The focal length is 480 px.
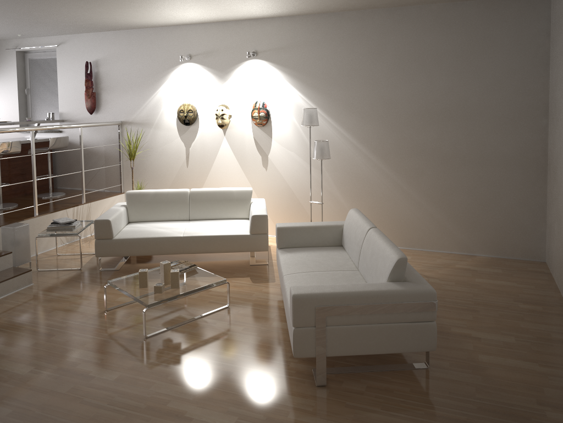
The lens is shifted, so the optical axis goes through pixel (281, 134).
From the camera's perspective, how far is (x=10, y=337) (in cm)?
362

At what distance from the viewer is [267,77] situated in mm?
6140

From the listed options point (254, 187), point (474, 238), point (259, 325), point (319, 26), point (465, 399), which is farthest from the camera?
point (254, 187)

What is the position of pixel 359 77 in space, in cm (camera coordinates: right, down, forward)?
(92, -67, 571)

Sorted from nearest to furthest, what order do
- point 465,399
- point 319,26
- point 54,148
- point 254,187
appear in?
point 465,399 < point 319,26 < point 254,187 < point 54,148

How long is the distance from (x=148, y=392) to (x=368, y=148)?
3649mm

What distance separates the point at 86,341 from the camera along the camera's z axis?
3.54 meters

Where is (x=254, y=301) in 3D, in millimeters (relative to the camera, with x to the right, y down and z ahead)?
(-239, 1460, 4225)

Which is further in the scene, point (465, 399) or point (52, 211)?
point (52, 211)

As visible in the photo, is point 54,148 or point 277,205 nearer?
point 277,205

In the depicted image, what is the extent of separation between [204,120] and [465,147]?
131 inches

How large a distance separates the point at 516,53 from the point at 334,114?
2093 mm

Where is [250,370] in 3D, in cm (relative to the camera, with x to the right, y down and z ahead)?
(-20, 153, 312)

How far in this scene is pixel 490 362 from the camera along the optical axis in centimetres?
318

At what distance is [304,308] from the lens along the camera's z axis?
2.90 m

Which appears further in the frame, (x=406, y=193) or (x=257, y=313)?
(x=406, y=193)

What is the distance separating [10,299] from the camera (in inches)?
171

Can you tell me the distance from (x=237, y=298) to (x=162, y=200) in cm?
175

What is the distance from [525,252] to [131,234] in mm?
4197

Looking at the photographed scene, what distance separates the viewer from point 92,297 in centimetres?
437

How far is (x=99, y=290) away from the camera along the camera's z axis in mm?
4519

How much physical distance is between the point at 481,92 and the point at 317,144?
1873 millimetres

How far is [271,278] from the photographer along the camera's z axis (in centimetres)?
475
